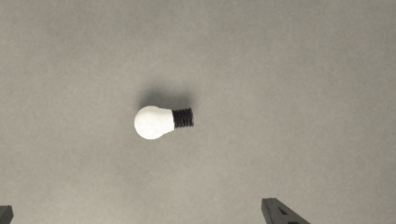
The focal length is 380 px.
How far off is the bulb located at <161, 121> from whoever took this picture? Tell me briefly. Estimated at 252 millimeters.
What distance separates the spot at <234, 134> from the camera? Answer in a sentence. It's roughly 281 millimeters from the lens.
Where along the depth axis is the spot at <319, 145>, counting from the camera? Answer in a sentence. The camera is 291 millimeters from the spot at <319, 145>.
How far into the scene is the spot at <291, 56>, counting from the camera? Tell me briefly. About 286 millimeters from the camera.
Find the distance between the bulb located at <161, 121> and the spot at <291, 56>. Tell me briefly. About 110 millimeters, straight-line.
